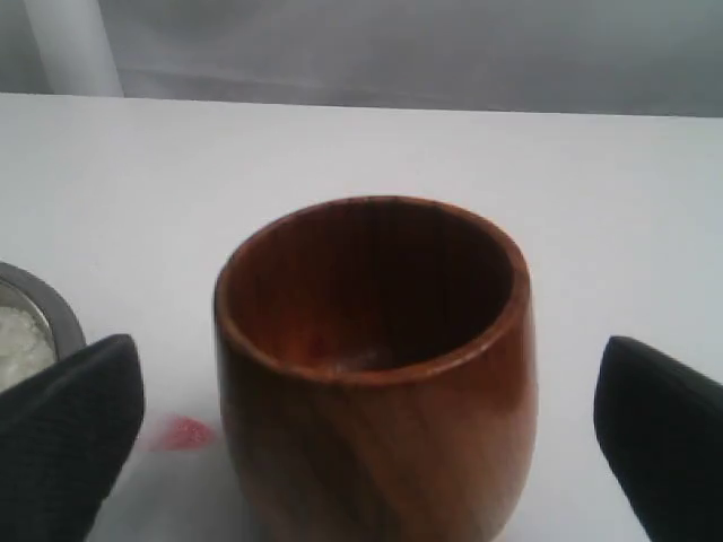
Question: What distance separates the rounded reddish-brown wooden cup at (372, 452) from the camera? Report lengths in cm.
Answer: Estimated at 9.7 cm.

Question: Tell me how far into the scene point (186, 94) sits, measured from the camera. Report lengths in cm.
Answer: That's 64.5 cm.

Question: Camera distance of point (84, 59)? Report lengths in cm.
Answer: Maybe 54.9 cm.

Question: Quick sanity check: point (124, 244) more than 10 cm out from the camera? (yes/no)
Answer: Yes

